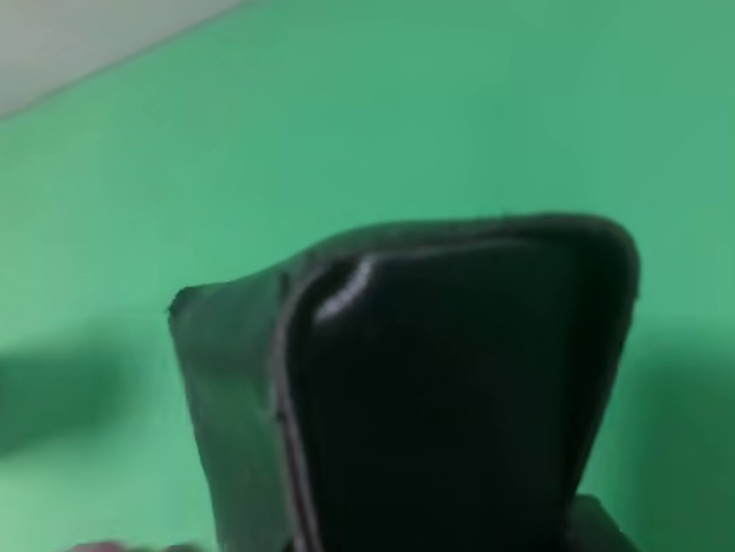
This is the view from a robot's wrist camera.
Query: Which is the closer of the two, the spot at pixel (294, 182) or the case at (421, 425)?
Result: The closer one is the case at (421, 425).
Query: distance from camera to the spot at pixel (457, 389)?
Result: Close to 8.3 centimetres.
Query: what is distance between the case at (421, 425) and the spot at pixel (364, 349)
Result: Around 0.9 centimetres.
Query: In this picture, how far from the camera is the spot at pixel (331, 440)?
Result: Approximately 7.9 centimetres.
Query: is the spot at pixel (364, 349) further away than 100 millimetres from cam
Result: No
